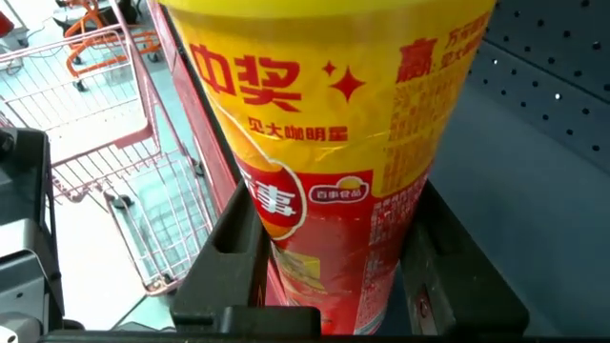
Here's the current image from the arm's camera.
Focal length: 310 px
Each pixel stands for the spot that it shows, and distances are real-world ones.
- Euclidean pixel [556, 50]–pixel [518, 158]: 9.4 centimeters
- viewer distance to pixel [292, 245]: 8.8 centimeters
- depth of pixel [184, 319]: 6.8 centimeters
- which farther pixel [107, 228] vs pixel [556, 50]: pixel [107, 228]
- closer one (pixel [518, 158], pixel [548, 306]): pixel [548, 306]
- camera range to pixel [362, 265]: 9.2 centimeters
